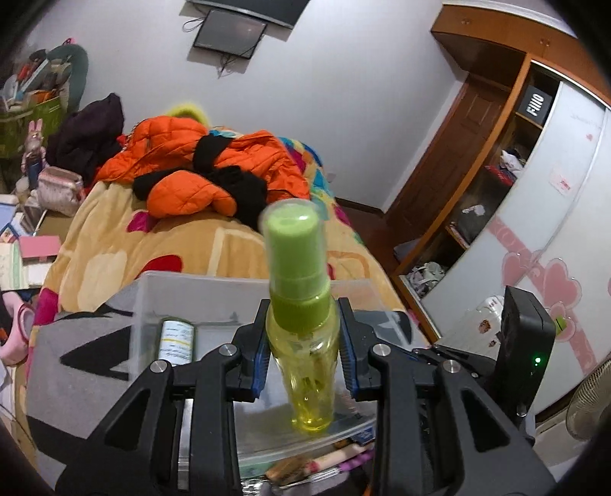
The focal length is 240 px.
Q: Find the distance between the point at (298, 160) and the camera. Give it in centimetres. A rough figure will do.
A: approximately 95 centimetres
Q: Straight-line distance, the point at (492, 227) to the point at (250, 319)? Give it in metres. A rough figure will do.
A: approximately 1.38 metres
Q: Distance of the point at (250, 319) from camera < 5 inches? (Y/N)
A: N
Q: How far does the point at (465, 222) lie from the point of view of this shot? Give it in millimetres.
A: approximately 1307 millimetres
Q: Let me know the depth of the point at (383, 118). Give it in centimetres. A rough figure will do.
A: approximately 178 centimetres
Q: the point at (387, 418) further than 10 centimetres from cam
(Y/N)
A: N
